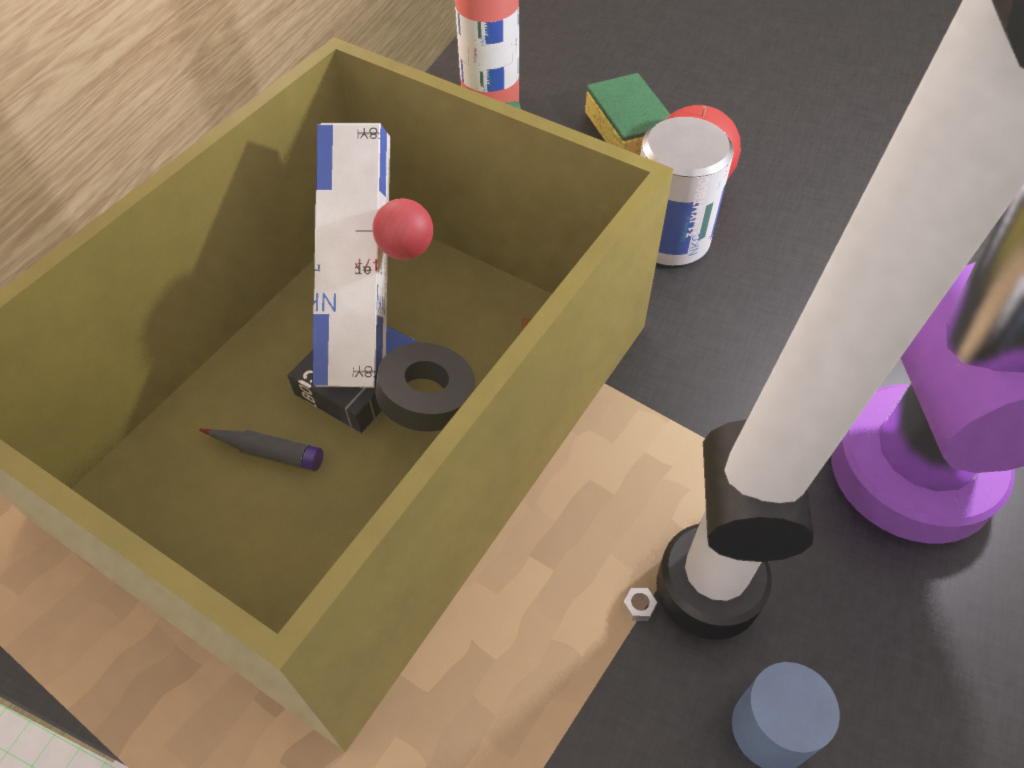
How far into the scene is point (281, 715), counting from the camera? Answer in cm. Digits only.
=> 52.5
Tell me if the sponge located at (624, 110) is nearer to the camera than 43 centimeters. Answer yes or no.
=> no
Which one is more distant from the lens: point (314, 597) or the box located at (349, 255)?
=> box located at (349, 255)
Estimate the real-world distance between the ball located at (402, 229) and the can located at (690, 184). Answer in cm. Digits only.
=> 24.4
